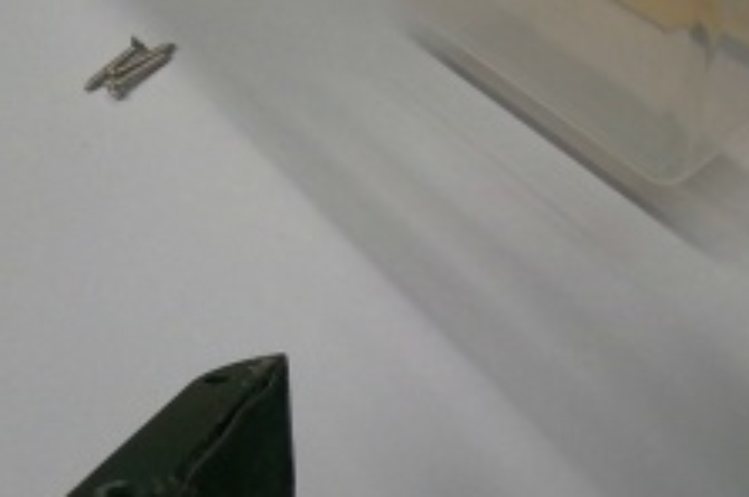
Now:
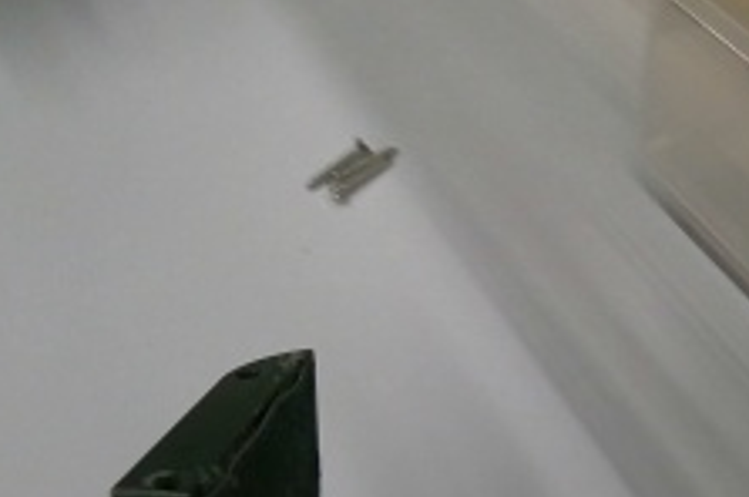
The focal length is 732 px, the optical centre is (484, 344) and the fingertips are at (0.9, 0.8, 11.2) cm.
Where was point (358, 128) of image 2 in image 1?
[135, 30]
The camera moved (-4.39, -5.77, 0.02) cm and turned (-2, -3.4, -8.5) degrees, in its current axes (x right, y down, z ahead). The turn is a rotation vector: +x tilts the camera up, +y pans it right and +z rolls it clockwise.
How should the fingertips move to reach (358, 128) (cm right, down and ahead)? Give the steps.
In image 1: (135, 30)
Lens distortion: small
Corrected for the turn = (135, 30) rotated by (2, 3.4, 8.5) degrees = (233, -38)
Parallax in y = -38 − 128 = -166 px
Pixels from centre = -38 − 344 = -382 px
Depth = (focal length × move down − pixels from centre × move ahead) ÷ parallax = (732 × (-5.77) − (-382) × 0.02) ÷ (-166) = (-4223.64 − (-7.64)) ÷ (-166) = -4216 ÷ (-166) = 25.4 cm
Right of the camera = (x − centre x) × depth ÷ focal length = (358 − 484) × 25.4 ÷ 732 = -4.4 cm
Down from the camera = (y − centre y) × depth ÷ focal length = (128 − 344) × 25.4 ÷ 732 = -7.5 cm
Offset = (right, down, depth) − fingertips = (-4.4, -7.5, 25.4) − (0.9, 0.8, 11.2) = (-5.3, -8.3, 14.2) cm
Is that point where the fingertips would close? no
